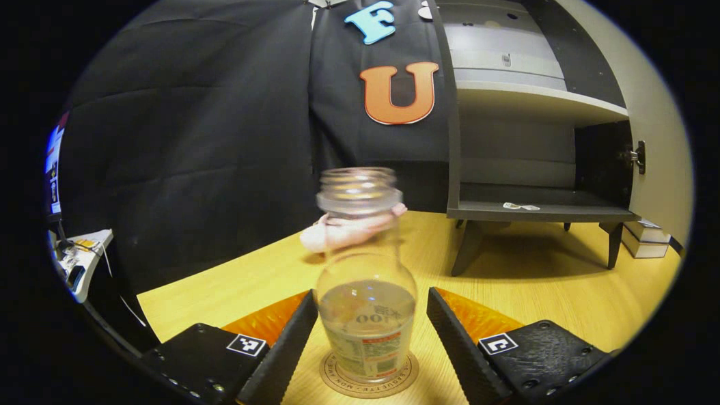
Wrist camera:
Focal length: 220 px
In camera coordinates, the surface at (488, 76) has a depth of 0.40 m.
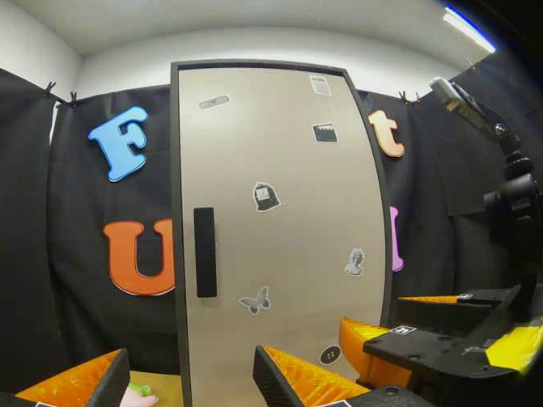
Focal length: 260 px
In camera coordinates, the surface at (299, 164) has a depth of 0.44 m.
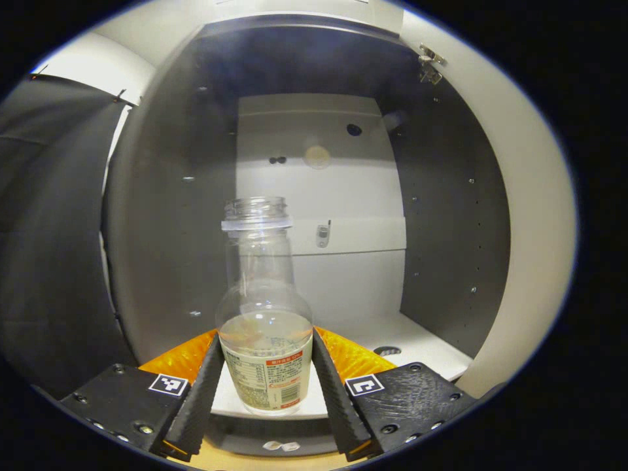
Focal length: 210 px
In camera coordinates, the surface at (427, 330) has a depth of 0.31 m.
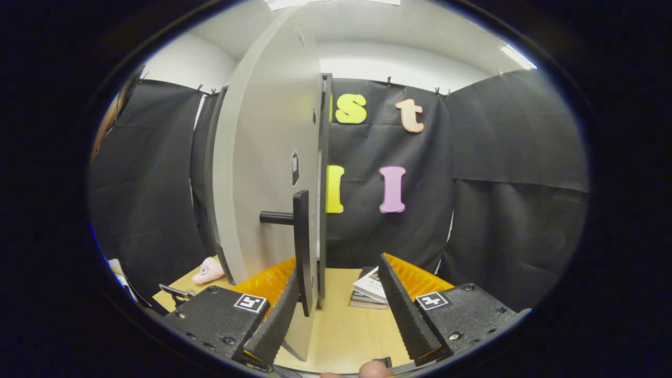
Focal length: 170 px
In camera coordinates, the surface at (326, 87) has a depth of 0.38 m.
